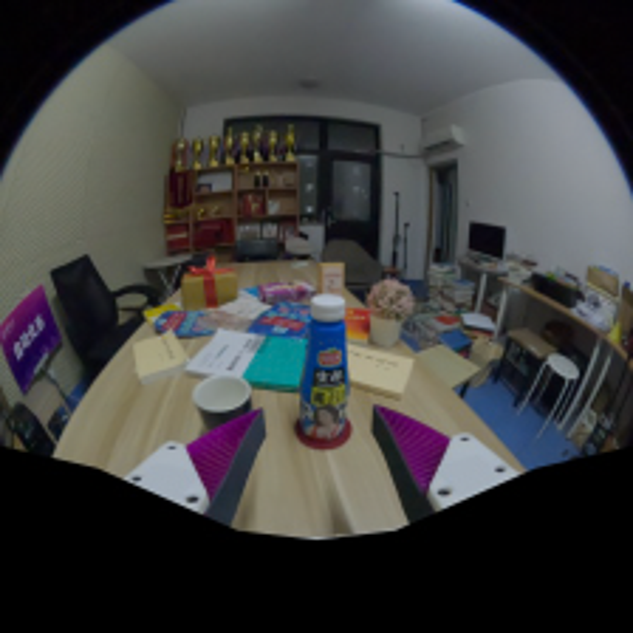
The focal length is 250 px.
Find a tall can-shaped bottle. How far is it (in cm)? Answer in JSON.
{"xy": [326, 357], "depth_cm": 29.6}
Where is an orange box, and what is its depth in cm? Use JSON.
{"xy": [204, 284], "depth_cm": 79.4}
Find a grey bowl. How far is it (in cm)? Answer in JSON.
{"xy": [224, 399], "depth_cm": 33.8}
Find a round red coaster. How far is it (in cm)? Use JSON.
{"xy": [323, 442], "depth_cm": 33.3}
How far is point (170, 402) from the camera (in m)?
0.389
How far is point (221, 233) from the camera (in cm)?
296.3
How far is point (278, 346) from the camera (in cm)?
58.2
